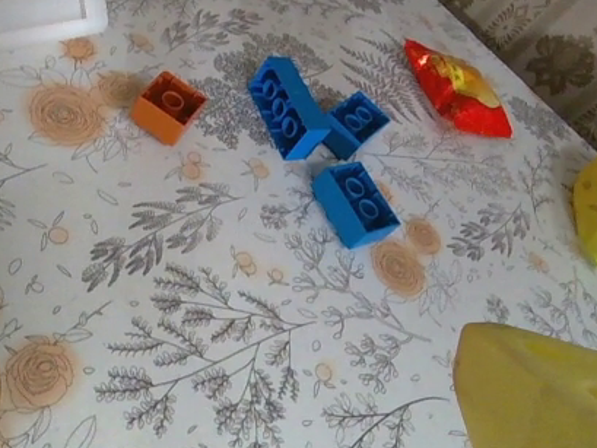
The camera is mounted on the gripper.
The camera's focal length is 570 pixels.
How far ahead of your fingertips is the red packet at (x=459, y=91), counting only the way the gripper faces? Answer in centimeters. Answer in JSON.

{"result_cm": 37.9}

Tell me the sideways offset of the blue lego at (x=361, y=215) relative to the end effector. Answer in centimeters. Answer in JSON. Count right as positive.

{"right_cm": 8.4}

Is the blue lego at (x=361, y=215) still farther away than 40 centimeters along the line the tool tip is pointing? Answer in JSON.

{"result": false}

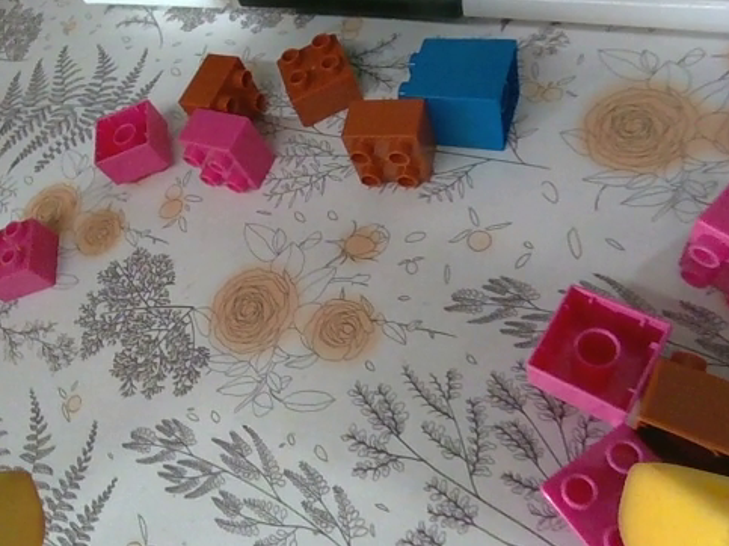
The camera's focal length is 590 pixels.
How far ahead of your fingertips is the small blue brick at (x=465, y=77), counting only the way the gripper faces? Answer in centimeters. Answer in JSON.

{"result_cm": 17.2}

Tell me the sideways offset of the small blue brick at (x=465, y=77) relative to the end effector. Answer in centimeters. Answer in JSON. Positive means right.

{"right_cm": 5.6}

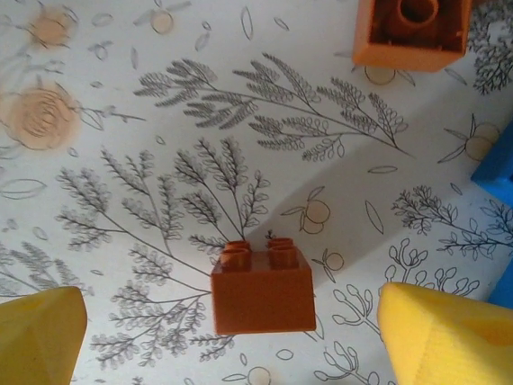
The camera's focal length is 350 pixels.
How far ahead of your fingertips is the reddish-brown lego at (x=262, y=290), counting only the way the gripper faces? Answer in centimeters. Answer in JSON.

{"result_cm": 1.2}

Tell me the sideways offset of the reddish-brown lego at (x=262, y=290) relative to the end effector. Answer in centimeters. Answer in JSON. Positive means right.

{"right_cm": 1.0}

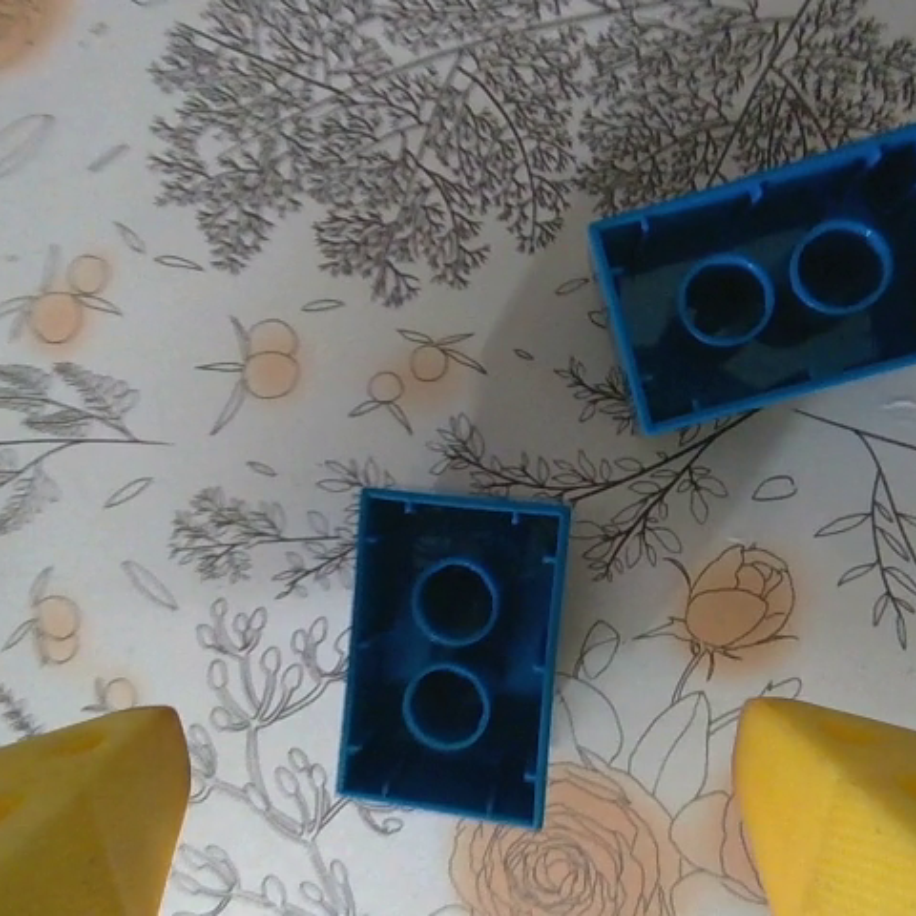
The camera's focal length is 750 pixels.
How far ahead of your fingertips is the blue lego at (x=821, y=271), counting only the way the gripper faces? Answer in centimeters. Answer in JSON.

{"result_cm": 4.1}

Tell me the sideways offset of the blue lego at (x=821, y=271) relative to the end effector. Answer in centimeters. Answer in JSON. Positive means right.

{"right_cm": 5.4}

